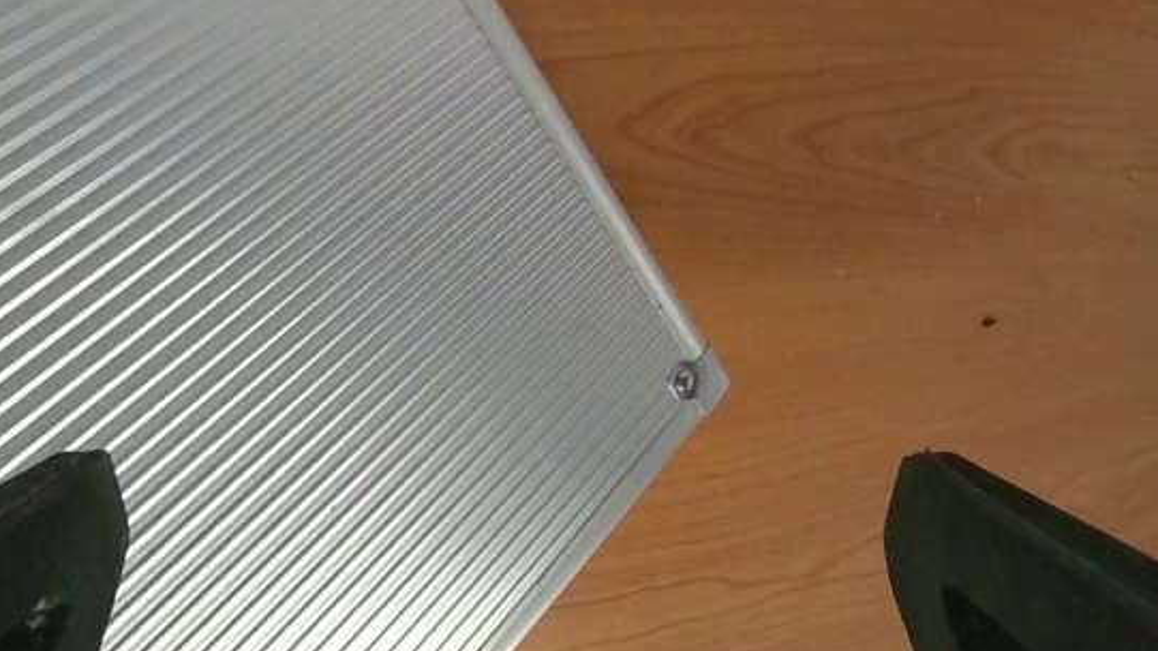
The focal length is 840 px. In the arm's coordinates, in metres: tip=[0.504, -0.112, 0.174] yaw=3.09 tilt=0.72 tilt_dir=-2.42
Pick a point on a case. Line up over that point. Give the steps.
Case: pixel (210, 264)
Going straight down, the gripper lands at: (256, 376)
Offset right in the picture ~ -0.010 m
Offset up in the picture ~ 0.025 m
Picture right, in the arm's axes = (cos(yaw), sin(yaw)) = (cos(3.09), sin(3.09)) = (-0.999, 0.052)
Picture up, in the arm's axes = (-sin(yaw), cos(yaw)) = (-0.052, -0.999)
Move = offset right * picture right + offset up * picture up = -0.010 * (-0.999, 0.052) + 0.025 * (-0.052, -0.999) = (0.009, -0.025) m
New position = tip + move = (0.504, -0.112) + (0.009, -0.025) = (0.513, -0.137) m
Distance to move = sqrt(0.009**2 + (-0.025)**2) = 0.027 m
Already lined up (within 0.02 m)? 0.027 >= 0.02, so no
